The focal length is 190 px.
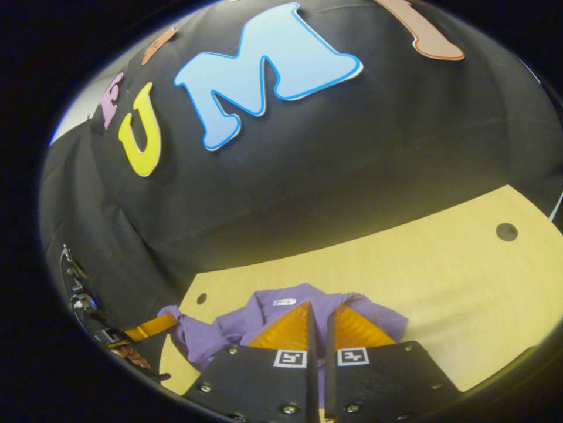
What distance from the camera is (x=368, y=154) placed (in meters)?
0.29

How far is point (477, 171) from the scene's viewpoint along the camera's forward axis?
0.744 ft

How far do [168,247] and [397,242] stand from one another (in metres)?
0.82

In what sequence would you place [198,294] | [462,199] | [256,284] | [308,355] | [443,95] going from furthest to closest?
[198,294] > [256,284] > [462,199] > [443,95] > [308,355]

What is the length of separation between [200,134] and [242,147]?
4.71 inches

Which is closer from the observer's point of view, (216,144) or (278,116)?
(278,116)

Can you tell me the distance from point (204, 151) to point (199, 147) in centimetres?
2.1

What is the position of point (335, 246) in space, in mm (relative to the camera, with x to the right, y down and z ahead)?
(131, 97, 437)

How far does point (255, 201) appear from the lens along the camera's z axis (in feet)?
1.37

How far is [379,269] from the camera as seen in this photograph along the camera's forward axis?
313mm

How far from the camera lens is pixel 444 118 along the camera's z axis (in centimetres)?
20.2

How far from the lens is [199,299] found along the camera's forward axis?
0.54m

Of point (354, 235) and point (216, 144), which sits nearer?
point (216, 144)

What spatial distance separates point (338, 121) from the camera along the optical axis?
0.27 m

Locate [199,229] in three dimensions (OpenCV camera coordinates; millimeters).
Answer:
(-259, 60, 543)

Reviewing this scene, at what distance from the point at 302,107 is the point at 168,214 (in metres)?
0.54

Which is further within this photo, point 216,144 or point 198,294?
point 198,294

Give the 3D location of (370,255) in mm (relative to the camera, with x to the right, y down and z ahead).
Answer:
(184, 107, 353)

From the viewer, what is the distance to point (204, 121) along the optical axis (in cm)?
33.9

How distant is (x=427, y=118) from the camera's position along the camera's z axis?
0.22 meters

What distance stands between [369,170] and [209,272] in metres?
0.67

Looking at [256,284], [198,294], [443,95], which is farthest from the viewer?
[198,294]

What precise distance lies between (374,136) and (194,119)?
0.37 m
